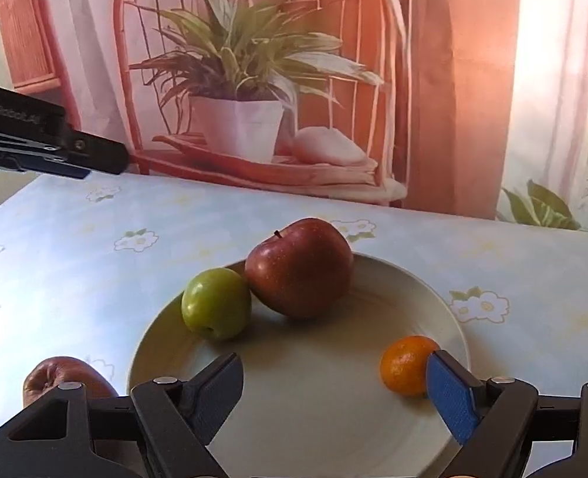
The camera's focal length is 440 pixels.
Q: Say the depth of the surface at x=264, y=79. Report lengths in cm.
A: Roughly 49.1 centimetres from the viewpoint.
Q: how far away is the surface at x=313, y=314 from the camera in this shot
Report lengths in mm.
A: Roughly 275 millimetres from the viewpoint.
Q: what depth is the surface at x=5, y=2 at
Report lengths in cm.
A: The surface at x=5, y=2 sits about 57.0 centimetres away.
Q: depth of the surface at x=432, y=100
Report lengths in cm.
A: It's roughly 43.4 centimetres from the lens.
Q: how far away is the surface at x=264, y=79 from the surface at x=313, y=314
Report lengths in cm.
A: Roughly 32.2 centimetres.
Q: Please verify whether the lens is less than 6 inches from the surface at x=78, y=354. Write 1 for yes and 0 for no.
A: 0
